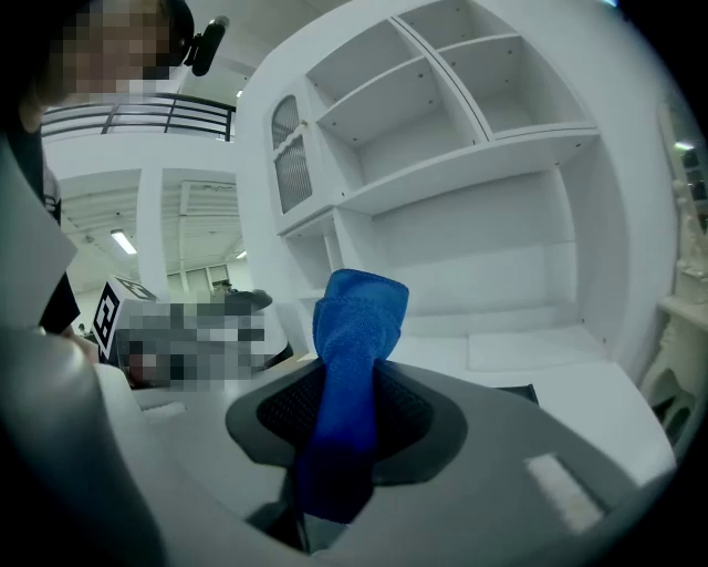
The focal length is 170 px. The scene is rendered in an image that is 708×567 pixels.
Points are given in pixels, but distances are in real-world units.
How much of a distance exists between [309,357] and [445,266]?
0.634m

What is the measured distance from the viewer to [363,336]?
10.3cm

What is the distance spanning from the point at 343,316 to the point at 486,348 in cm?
52.9

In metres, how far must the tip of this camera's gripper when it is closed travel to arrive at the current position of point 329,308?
0.035

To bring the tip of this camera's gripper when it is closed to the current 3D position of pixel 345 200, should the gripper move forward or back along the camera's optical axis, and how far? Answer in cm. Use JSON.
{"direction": "forward", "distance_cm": 33.1}

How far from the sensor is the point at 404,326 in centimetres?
64.9

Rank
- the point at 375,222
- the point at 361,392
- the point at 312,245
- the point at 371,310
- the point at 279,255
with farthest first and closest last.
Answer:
the point at 279,255, the point at 312,245, the point at 375,222, the point at 371,310, the point at 361,392

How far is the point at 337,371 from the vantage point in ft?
0.308

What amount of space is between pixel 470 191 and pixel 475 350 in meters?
0.507

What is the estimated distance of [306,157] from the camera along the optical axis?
0.464 metres

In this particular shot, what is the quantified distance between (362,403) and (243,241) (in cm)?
185.3

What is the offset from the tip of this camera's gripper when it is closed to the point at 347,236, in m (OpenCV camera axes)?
(-0.004, -0.179, 0.384)

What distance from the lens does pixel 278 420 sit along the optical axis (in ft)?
0.199

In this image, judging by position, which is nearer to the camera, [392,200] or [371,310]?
[371,310]

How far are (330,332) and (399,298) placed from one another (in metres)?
0.061

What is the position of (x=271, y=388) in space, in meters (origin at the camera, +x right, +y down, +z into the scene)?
(-0.038, 0.052, 0.066)

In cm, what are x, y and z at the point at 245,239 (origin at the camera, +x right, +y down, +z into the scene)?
(-106.0, -38.7, 148.4)

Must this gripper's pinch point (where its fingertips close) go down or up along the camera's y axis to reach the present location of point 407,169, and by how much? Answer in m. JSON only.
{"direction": "up", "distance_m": 0.297}

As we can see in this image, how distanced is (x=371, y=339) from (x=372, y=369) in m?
0.019

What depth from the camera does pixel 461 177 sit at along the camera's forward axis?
1.225ft

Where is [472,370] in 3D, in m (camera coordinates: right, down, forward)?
(0.314, 0.237, 0.344)

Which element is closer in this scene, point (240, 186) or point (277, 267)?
point (277, 267)

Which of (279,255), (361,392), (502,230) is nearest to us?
(361,392)

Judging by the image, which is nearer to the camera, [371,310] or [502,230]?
[371,310]

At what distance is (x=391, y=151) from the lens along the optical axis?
55.1 centimetres

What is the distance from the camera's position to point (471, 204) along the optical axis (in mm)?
459

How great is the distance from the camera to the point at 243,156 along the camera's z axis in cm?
131.6
